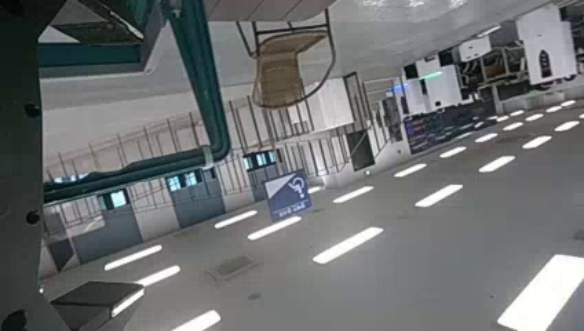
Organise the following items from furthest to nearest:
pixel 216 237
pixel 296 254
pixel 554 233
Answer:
pixel 216 237
pixel 296 254
pixel 554 233

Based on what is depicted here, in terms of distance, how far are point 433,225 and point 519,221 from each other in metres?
1.01

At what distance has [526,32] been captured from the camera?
4.54 meters

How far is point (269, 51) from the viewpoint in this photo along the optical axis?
189.4 cm

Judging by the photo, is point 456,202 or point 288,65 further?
point 456,202

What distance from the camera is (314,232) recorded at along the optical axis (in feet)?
17.49

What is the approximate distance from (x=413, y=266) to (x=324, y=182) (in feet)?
15.89

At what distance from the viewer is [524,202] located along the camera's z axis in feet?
13.85

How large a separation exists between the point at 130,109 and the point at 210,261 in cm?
287.5

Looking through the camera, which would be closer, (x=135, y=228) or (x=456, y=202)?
(x=456, y=202)

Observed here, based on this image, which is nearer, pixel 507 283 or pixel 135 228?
pixel 507 283

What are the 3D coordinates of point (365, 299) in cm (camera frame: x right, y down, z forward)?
(72.1, 131.9, 299.2)

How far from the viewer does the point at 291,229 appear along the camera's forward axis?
584.2 centimetres

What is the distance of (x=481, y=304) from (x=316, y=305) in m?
1.52

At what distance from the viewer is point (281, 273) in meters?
4.10

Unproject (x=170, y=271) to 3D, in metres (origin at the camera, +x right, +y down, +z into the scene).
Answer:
(-2.186, 1.806, 5.256)

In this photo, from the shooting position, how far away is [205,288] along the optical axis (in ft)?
13.87

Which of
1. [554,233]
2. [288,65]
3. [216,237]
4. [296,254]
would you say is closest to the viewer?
[288,65]

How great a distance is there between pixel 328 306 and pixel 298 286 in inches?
25.79

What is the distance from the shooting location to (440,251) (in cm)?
349.6

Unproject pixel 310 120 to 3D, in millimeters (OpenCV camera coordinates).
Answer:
(307, -889, 5513)

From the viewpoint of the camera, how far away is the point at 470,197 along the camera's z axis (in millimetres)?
4886

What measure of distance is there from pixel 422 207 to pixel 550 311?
2.96 meters
